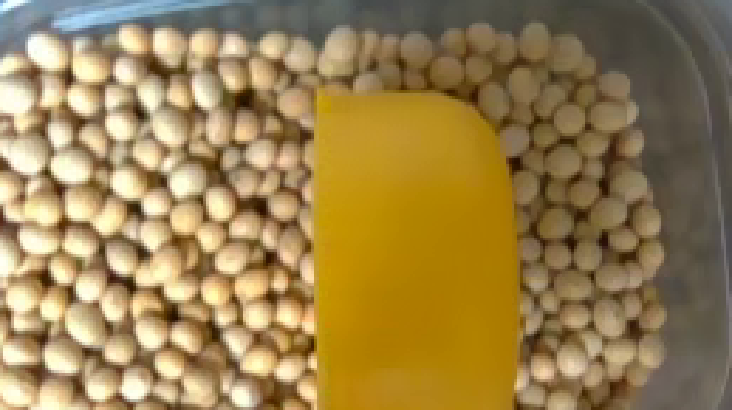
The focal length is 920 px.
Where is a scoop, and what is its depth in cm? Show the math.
Pixel: (416, 236)
Opposite edges: (317, 361), (515, 361)
Size in pixels = 515 - 317 = 198 px
Physical size ~ 3.2 cm
Depth = focal length * physical size / size in pixels = 920 * 3.2 / 198 = 14.9 cm
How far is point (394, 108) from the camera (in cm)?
15.1
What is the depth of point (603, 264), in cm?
18.7
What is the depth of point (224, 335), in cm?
17.5
